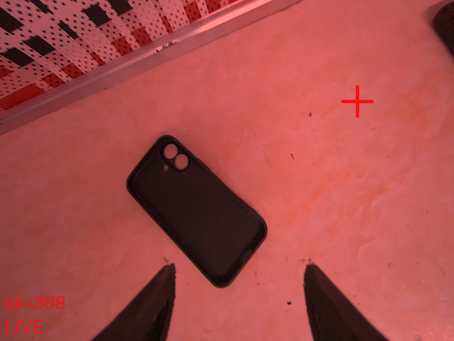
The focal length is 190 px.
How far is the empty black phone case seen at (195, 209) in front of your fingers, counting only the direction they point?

4in or so.

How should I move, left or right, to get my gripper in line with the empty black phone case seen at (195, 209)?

Left, judging by the image.

